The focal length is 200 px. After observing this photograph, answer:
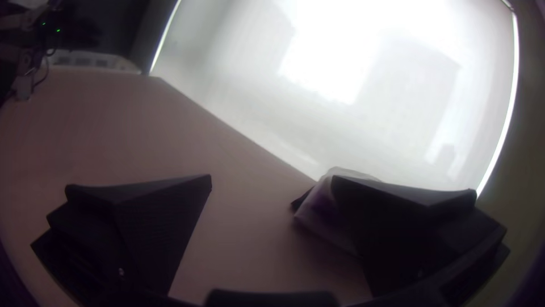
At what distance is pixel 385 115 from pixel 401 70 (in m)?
0.170

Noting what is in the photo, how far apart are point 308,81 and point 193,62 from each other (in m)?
0.617

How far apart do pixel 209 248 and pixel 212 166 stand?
210 millimetres

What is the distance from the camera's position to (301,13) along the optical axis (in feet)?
2.216

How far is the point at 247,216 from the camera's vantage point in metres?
0.310

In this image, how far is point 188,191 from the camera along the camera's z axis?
0.079 m

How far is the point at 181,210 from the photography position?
7.3 cm

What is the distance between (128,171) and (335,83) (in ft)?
2.124

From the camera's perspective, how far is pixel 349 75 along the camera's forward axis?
0.623 meters

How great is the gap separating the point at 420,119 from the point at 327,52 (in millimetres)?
412

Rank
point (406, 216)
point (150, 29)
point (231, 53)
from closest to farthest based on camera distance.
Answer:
point (406, 216) < point (231, 53) < point (150, 29)

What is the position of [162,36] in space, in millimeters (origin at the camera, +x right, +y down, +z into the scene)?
(-755, -644, 1066)

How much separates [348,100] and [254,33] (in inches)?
18.92

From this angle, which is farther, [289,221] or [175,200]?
[289,221]

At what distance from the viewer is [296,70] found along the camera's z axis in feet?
2.305

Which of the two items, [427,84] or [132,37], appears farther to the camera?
[132,37]

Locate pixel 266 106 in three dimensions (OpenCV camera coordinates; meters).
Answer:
(-0.025, -0.095, 0.760)

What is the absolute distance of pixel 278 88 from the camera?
2.414 feet

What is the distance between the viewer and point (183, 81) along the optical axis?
958 millimetres

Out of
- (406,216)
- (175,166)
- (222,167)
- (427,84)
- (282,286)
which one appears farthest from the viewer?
(427,84)

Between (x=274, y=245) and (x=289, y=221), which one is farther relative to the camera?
(x=289, y=221)

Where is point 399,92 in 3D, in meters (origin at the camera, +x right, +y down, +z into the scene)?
(0.428, -0.129, 0.553)

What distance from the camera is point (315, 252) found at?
11.13 inches
